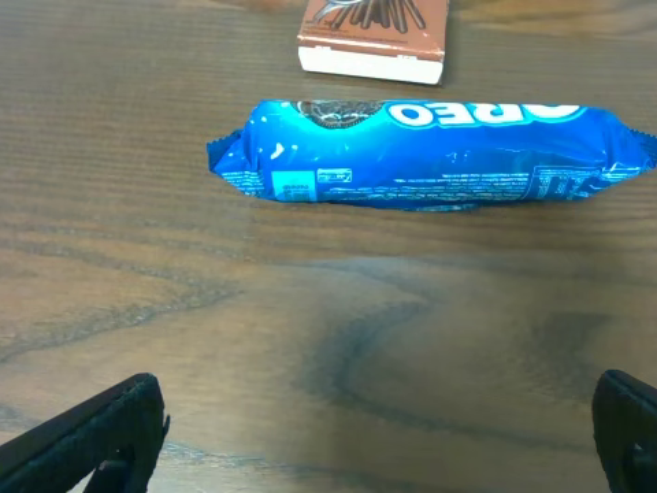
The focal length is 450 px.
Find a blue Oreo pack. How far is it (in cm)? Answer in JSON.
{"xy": [397, 155], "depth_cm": 17.4}
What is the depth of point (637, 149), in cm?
17.4
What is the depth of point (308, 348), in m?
0.177
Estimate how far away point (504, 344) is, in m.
0.182
